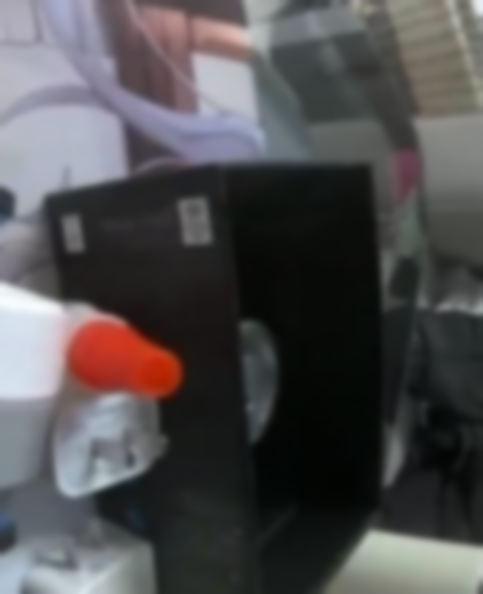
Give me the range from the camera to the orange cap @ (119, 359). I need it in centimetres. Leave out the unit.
12.5

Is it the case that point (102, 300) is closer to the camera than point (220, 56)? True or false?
true

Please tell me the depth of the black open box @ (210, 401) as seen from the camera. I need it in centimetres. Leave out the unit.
16.7

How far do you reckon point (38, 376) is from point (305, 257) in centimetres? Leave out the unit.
16.3

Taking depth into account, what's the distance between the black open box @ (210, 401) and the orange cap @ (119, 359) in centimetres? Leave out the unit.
4.9

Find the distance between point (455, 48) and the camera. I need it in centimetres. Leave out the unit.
94.2

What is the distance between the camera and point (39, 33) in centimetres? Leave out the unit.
18.0

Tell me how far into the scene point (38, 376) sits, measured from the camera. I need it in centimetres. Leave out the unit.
11.8

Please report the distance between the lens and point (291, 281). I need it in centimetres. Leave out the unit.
26.5

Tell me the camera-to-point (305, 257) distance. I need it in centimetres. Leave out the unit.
25.9

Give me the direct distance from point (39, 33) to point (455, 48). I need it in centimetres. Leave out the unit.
97.5

